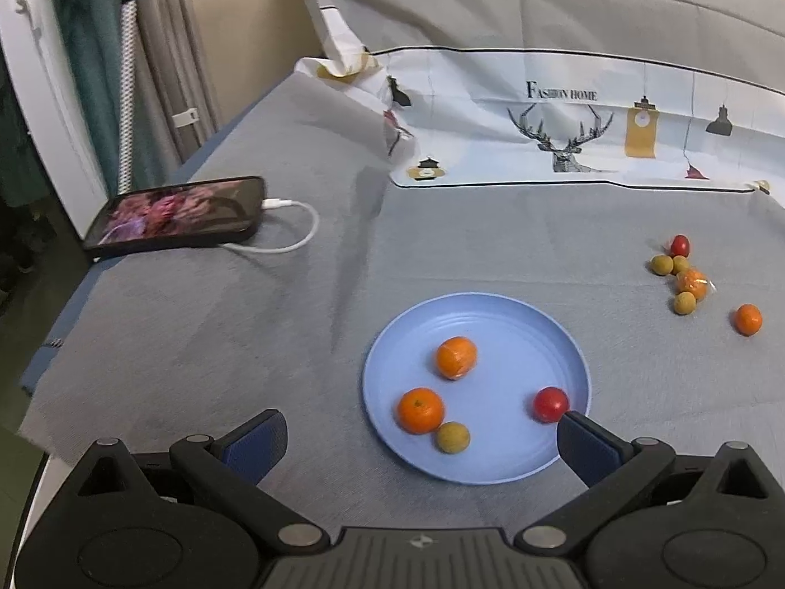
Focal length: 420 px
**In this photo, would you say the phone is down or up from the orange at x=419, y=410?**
up

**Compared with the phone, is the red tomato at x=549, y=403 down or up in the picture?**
down

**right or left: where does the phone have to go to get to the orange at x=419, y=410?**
right

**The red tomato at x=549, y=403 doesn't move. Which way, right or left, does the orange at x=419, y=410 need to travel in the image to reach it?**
right

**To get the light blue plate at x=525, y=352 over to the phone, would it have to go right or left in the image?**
left

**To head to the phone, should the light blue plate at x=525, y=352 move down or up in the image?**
up

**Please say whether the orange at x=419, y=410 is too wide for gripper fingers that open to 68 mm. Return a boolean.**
false

